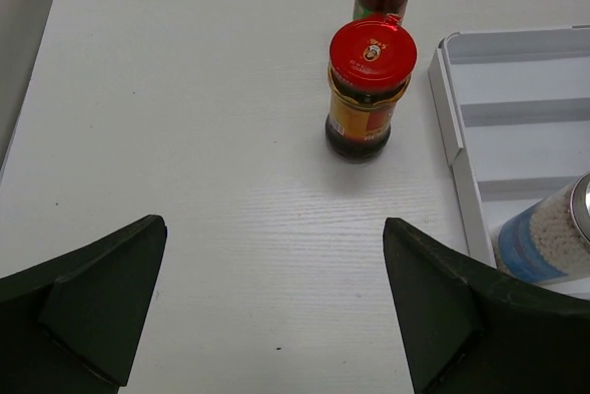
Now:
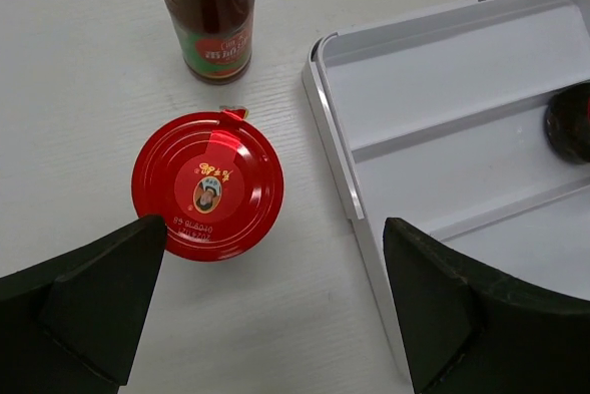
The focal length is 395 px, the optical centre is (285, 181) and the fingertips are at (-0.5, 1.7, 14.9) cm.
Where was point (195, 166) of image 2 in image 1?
[367, 39]
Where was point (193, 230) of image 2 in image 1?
[360, 67]
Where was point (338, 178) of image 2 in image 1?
[445, 132]
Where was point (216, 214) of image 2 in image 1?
[375, 63]
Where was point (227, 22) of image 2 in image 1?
[388, 6]
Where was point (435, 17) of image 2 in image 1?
[536, 35]
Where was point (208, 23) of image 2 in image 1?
out of view
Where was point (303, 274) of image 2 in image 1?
[407, 197]
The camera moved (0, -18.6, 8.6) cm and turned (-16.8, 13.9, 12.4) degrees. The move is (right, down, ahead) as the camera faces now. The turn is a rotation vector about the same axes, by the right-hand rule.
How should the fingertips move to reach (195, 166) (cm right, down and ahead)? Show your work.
Same point in image 1: (367, 39)
Lens distortion: small
With the camera's turn undone = (367, 39) rotated by (16.8, -13.9, -12.4) degrees = (224, -115)
Disparity in y = -115 − 166 = -281 px
Pixels from centre = -115 − 181 = -296 px
Depth = (focal length × move down − pixels from centre × move ahead) ÷ disparity = (395 × (-18.6) − (-296) × 8.6) ÷ (-281) = (-7347 − (-2545.6)) ÷ (-281) = -4801.4 ÷ (-281) = 17.1 cm
Right of the camera = (x − centre x) × depth ÷ focal length = (195 − 285) × 17.1 ÷ 395 = -3.9 cm
Down from the camera = (y − centre y) × depth ÷ focal length = (166 − 181) × 17.1 ÷ 395 = -0.6 cm
Offset = (right, down, depth) − fingertips = (-3.9, -0.6, 17.1) − (-0.5, 1.7, 14.9) = (-3.4, -2.3, 2.2) cm
Is that point where the fingertips would close? no
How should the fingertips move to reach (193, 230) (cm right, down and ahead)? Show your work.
Same point in image 1: (360, 67)
Lens distortion: small
With the camera's turn undone = (360, 67) rotated by (16.8, -13.9, -12.4) degrees = (224, -77)
Disparity in y = -77 − 230 = -307 px
Pixels from centre = -77 − 181 = -258 px
Depth = (focal length × move down − pixels from centre × move ahead) ÷ disparity = (395 × (-18.6) − (-258) × 8.6) ÷ (-307) = (-7347 − (-2218.8)) ÷ (-307) = -5128.2 ÷ (-307) = 16.7 cm
Right of the camera = (x − centre x) × depth ÷ focal length = (193 − 285) × 16.7 ÷ 395 = -3.9 cm
Down from the camera = (y − centre y) × depth ÷ focal length = (230 − 181) × 16.7 ÷ 395 = 2.1 cm
Offset = (right, down, depth) − fingertips = (-3.9, 2.1, 16.7) − (-0.5, 1.7, 14.9) = (-3.4, 0.4, 1.8) cm
Is that point where the fingertips would close? maybe
